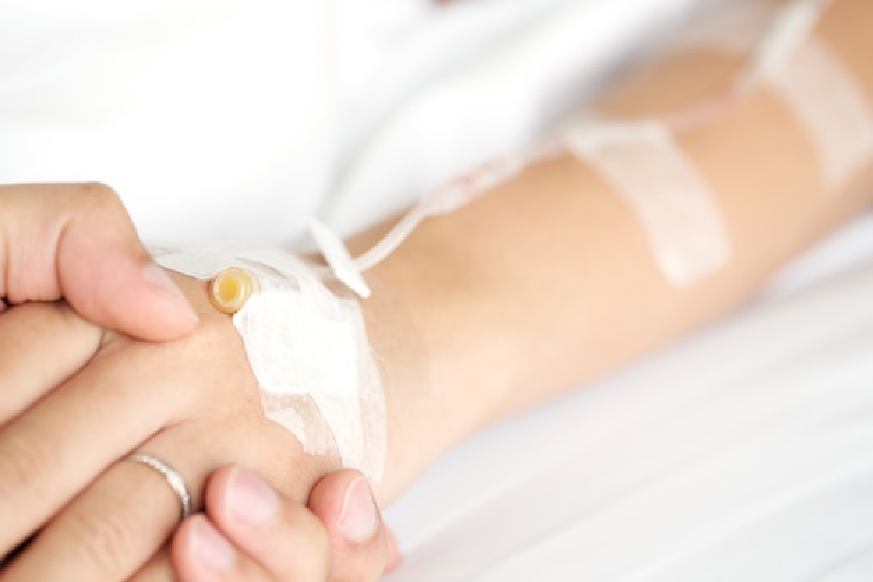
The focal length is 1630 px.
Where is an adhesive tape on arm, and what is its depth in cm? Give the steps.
Location: (304, 351)
Edge pixels: (226, 244), (382, 468)
Span in pixels = √((382 − 226)² + (468 − 244)²) = 273 px
Actual span ≈ 7.2 cm
Depth = focal length × actual span / span in pixels = 1630 × 7.2 / 273 = 43.0 cm
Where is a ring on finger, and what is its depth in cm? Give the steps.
Location: (169, 478)
Edge pixels: (141, 452), (190, 514)
Span in pixels = √((190 − 141)² + (514 − 452)²) = 79 px
Actual span ≈ 1.9 cm
Depth = focal length × actual span / span in pixels = 1630 × 1.9 / 79 = 39.2 cm
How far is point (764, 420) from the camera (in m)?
0.512
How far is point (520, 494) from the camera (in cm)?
49.5
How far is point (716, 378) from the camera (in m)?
0.540
